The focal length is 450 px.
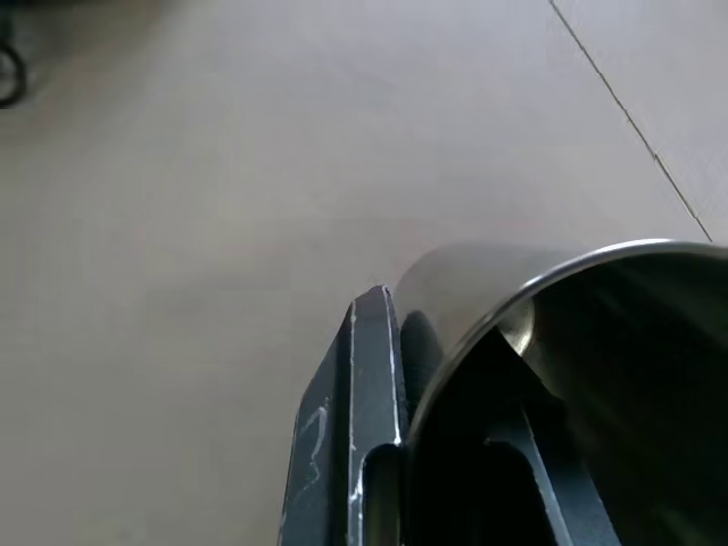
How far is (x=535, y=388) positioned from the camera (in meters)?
0.062

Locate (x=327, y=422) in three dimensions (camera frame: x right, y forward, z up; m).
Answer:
(-0.004, 0.061, -0.020)

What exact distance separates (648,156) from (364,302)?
14.7 cm

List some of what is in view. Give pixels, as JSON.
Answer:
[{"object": "metal cup", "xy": [568, 342]}]

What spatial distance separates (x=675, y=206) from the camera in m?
0.166

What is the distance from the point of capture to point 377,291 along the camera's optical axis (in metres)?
0.093

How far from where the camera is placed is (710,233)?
16.7 centimetres

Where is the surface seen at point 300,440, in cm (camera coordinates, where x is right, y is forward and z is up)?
(-0.8, 6.2, -2.3)

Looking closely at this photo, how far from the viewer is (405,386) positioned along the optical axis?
0.209 feet

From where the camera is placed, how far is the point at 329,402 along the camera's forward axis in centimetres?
6.3

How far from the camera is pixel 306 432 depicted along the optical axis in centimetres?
6.2

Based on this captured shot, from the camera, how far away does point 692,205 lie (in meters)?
0.167
